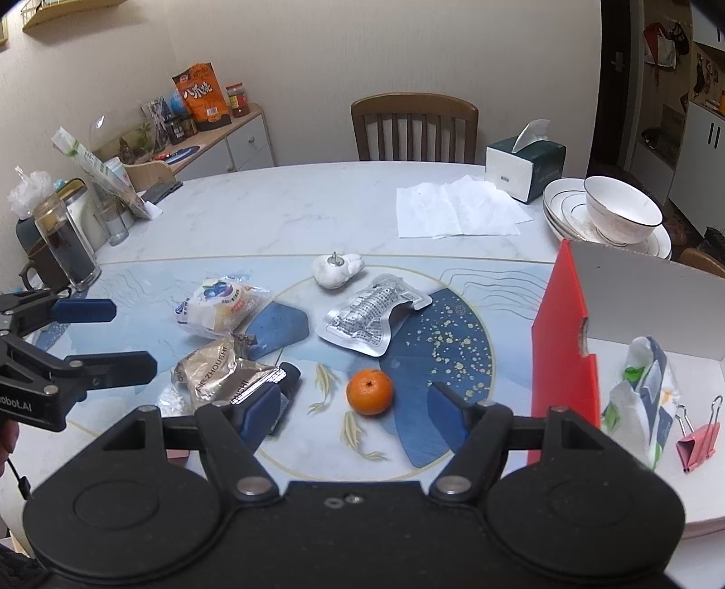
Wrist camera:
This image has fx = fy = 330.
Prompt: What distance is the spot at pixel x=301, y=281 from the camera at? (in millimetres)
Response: 392

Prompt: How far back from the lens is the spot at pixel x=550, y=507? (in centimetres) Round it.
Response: 4

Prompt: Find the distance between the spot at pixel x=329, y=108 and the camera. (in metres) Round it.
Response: 1.11

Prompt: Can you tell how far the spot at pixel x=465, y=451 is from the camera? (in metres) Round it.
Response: 0.07

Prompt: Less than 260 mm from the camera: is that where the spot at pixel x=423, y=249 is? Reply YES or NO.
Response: NO.

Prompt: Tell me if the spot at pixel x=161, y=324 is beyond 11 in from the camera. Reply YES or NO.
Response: YES.

